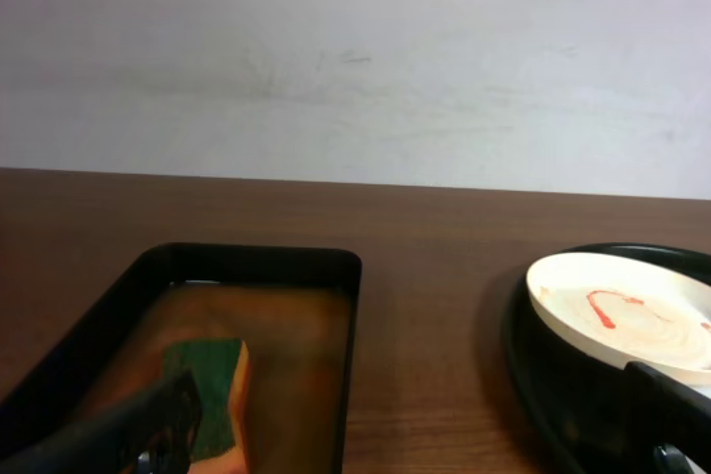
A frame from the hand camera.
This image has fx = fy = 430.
Q: left or right: which way does the white plate at (x=628, y=310) go to reach the tray at (x=123, y=331)?
A: Left.
Q: Moving forward 0.1 meters, would the gripper's fingertips stop short of the tray at (x=123, y=331)?
A: Yes.
